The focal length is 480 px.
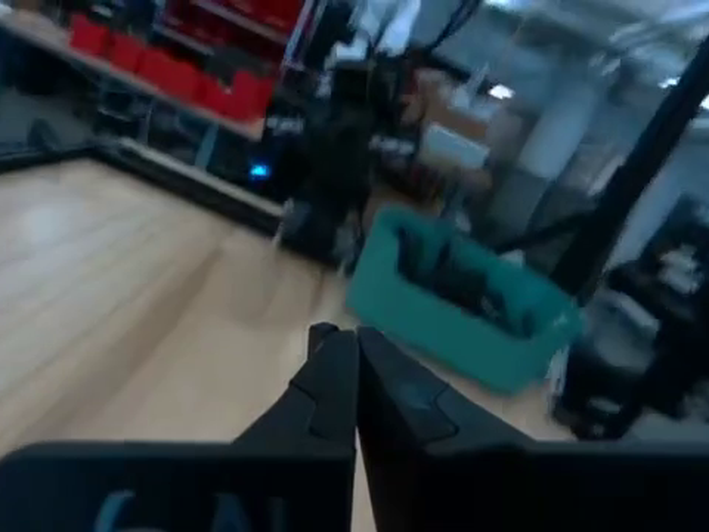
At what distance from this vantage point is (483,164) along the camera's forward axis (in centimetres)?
250.6

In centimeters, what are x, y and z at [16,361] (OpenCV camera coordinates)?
(-23.0, 6.5, 30.5)

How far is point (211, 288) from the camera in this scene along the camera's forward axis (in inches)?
20.58

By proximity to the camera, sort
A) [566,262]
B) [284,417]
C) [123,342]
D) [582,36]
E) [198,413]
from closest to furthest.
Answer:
[284,417] → [198,413] → [123,342] → [566,262] → [582,36]

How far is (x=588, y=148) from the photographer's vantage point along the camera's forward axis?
372.2cm

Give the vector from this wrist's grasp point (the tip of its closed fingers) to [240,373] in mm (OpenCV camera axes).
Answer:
(-101, 73, 298)

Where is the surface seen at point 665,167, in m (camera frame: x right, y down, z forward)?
(0.456, -0.144, 0.740)

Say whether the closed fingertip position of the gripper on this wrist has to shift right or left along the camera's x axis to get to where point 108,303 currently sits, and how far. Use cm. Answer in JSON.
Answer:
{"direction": "left", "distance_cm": 22.2}

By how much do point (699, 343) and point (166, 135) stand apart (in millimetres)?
3138

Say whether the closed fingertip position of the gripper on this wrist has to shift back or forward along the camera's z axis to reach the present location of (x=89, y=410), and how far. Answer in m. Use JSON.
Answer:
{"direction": "forward", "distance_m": 0.188}

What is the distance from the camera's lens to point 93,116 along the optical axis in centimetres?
363.4

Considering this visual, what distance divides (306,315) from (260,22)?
3204 mm

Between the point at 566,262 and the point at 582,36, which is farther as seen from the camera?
the point at 582,36

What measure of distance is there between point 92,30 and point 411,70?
2169 mm

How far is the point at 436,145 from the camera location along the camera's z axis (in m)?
2.502

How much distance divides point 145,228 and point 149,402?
318 millimetres

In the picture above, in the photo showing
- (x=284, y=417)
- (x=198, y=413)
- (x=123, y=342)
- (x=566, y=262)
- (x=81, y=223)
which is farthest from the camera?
(x=566, y=262)

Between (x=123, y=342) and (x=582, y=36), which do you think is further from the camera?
(x=582, y=36)

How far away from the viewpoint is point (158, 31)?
3.108 meters

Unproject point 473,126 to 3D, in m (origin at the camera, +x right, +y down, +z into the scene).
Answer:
(0.689, -0.818, 2.877)

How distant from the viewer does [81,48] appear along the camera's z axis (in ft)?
7.030

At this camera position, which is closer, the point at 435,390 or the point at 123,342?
the point at 435,390

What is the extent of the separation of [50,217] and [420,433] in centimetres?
56.1

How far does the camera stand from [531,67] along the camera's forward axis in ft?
11.920

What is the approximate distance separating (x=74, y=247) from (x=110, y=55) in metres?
2.134

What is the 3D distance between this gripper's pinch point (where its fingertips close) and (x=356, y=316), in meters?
0.509

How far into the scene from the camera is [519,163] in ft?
12.326
